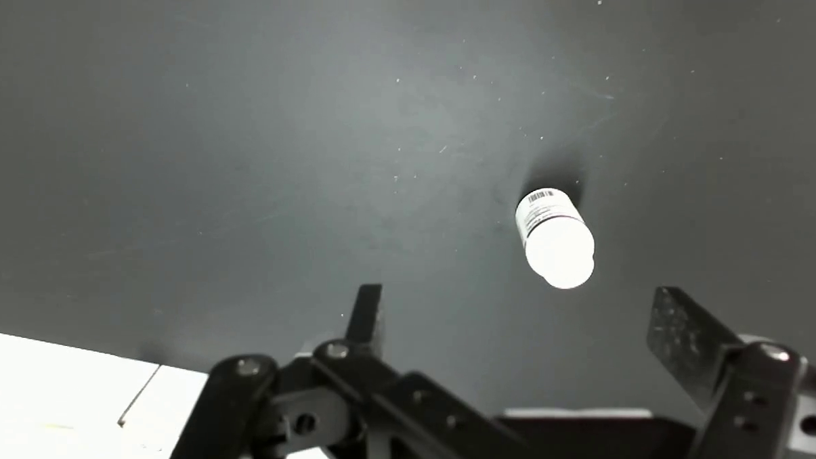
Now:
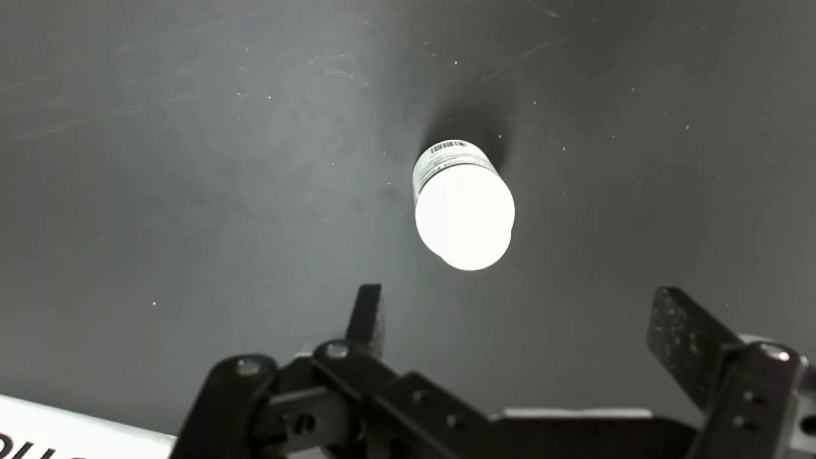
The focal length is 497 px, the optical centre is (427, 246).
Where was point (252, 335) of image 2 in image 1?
[408, 331]
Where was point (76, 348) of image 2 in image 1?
[292, 348]
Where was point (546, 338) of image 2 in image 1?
[622, 318]
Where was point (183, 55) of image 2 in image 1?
[358, 157]
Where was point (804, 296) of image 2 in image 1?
out of view
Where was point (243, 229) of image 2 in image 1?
[400, 262]
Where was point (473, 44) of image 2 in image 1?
[554, 124]
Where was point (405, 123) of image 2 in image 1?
[508, 181]
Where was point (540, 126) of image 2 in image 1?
[606, 171]
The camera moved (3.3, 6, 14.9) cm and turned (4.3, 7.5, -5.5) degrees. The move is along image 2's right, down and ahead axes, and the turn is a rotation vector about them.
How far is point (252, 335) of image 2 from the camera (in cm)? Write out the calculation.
Same point in image 1: (408, 331)
Lens distortion: small
Corrected for the turn = (408, 331) rotated by (-4.3, -7.5, 5.5) degrees = (331, 366)
Shift in x = 331 - 252 = 79 px
Pixels from centre = 331 - 427 = -96 px
Depth = (focal length * move right - pixels from centre * move ahead) / shift = (497 * 3.3 - (-96) * 14.9) / 79 = (1640.1 - (-1430.4)) / 79 = 3070.5 / 79 = 38.9 cm
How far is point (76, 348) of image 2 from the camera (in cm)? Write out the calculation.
Same point in image 1: (292, 348)
Lens distortion: small
Corrected for the turn = (292, 348) rotated by (-4.3, -7.5, 5.5) degrees = (204, 376)
Shift in x = 204 - 76 = 128 px
Pixels from centre = 204 - 427 = -223 px
Depth = (focal length * move right - pixels from centre * move ahead) / shift = (497 * 3.3 - (-223) * 14.9) / 128 = (1640.1 - (-3322.7)) / 128 = 4962.8 / 128 = 38.8 cm
